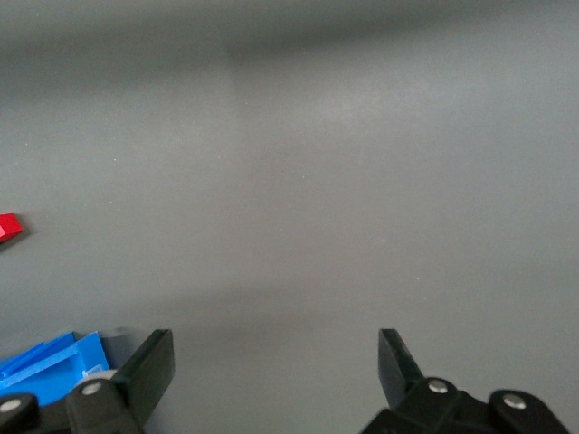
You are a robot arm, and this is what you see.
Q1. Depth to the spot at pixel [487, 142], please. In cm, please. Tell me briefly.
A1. Estimated at 54.0 cm.

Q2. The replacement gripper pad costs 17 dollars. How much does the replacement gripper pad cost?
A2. 17 dollars

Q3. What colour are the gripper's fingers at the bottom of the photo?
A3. Black

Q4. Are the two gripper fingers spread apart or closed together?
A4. Spread apart

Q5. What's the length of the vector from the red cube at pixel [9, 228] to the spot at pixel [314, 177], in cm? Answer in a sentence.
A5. The distance is about 50.4 cm.

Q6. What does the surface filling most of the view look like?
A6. It is a mostly plain, smooth grey surface with a few tiny pale specks and soft shadows.

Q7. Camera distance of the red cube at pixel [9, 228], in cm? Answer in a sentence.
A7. The red cube at pixel [9, 228] sits about 56.7 cm away.

